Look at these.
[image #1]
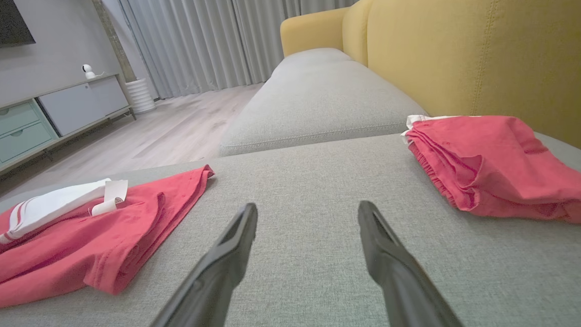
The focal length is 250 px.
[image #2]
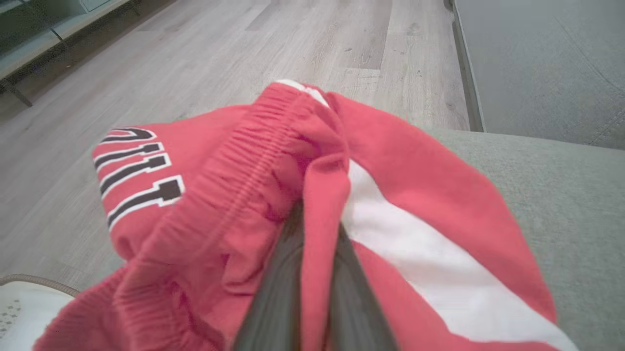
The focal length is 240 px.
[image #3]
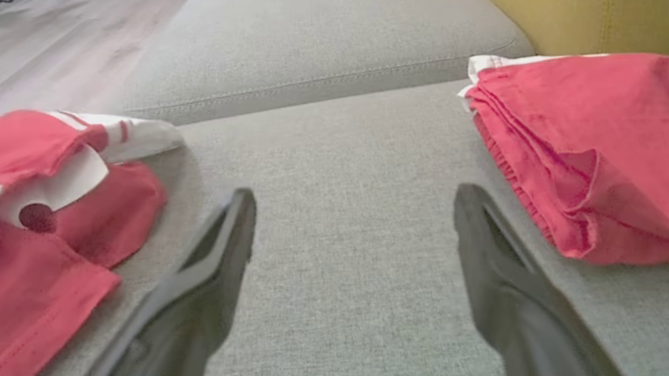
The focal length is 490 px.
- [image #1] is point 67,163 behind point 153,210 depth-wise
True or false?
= true
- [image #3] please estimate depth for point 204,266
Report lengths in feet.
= 0.3
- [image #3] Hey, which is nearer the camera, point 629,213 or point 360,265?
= point 629,213
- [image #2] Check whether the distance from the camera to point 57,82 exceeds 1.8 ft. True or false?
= true
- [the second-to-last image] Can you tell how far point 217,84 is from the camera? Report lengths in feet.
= 3.2
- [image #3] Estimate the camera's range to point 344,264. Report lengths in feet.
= 0.8
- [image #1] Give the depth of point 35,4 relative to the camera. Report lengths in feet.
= 7.7
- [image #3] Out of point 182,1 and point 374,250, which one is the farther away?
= point 182,1
